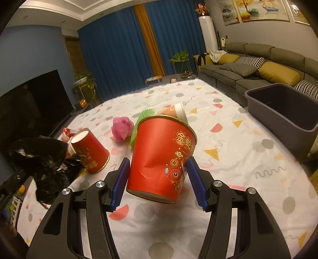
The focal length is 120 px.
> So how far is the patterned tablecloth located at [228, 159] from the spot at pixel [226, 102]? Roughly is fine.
223 millimeters
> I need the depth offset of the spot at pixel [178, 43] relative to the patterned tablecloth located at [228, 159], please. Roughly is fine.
2359 millimeters
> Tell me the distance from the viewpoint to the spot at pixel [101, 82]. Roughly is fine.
2897 millimeters
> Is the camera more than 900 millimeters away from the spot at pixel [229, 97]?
no
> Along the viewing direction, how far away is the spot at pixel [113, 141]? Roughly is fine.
321 millimeters
